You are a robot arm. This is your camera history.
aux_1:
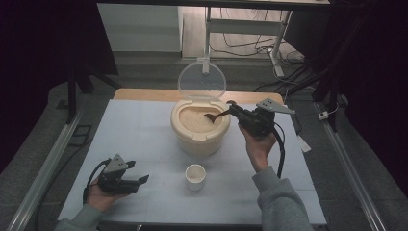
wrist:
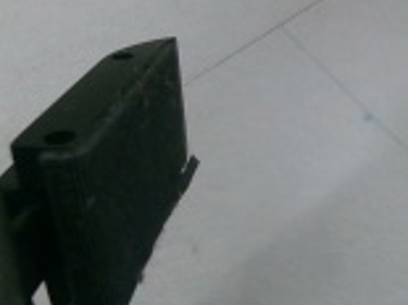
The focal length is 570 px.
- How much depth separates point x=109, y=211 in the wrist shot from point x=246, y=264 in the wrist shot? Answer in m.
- 0.055 m
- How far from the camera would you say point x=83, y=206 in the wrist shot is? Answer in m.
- 0.078 m
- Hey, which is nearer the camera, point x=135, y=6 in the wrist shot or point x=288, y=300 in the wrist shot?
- point x=288, y=300 in the wrist shot
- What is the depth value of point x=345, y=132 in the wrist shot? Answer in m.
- 0.150 m
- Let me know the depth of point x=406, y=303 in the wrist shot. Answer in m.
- 0.126 m
